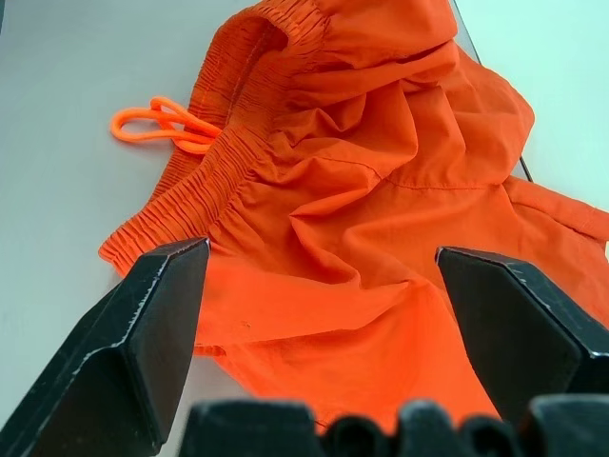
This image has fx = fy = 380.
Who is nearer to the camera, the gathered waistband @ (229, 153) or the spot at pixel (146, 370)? spot at pixel (146, 370)
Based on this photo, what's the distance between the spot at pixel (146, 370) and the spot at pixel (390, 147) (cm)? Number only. 17.6
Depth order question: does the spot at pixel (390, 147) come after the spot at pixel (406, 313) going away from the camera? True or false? true
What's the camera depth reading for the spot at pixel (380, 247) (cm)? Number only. 18.9
